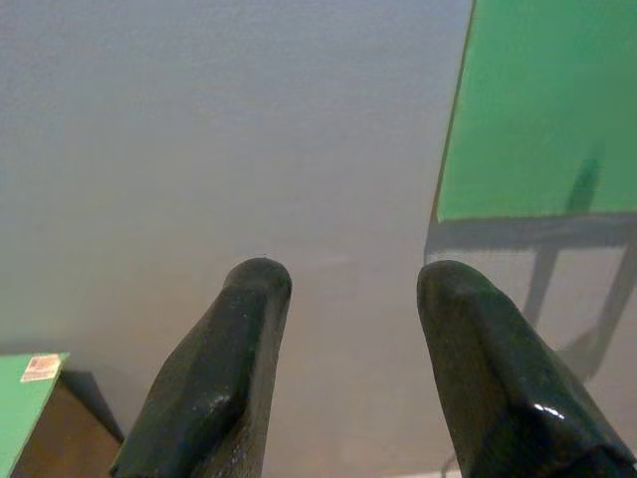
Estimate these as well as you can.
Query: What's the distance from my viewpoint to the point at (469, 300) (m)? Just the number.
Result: 0.073
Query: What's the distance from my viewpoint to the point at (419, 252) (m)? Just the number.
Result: 0.346
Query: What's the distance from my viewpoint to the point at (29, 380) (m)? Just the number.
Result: 0.325
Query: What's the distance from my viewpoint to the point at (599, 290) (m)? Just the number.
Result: 0.393
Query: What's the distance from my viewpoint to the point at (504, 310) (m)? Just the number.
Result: 0.069
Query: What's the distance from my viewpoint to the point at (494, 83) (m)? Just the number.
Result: 0.249
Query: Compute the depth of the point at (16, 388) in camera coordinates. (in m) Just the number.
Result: 0.321
